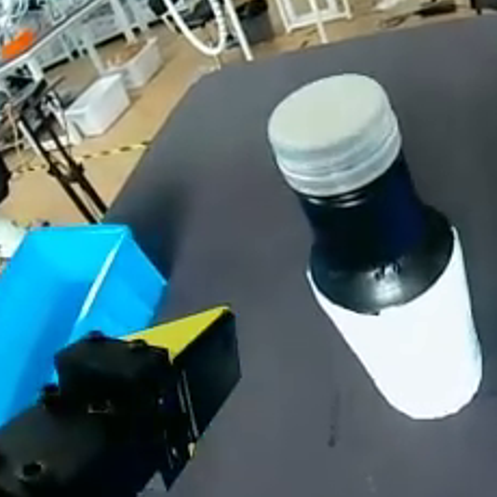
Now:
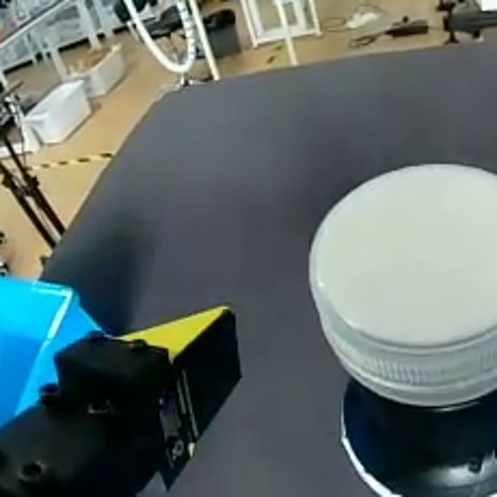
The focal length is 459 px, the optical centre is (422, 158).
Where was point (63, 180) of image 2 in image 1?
[105, 168]
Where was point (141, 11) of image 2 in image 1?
[176, 3]
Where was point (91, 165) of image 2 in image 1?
[132, 153]
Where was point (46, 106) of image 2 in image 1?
[86, 100]
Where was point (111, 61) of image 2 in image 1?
[148, 53]
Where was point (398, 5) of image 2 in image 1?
out of view
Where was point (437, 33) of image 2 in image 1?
[464, 11]
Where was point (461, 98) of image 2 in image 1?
[459, 65]
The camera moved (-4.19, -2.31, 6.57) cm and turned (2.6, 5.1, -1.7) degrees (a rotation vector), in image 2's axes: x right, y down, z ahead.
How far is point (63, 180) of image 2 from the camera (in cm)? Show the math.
Match in image 1: (105, 168)
Lens distortion: too large to triangulate
Depth ~ 179.7 cm
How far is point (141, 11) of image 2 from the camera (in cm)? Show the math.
Match in image 1: (176, 3)
Lens distortion: too large to triangulate
Depth ~ 217.9 cm
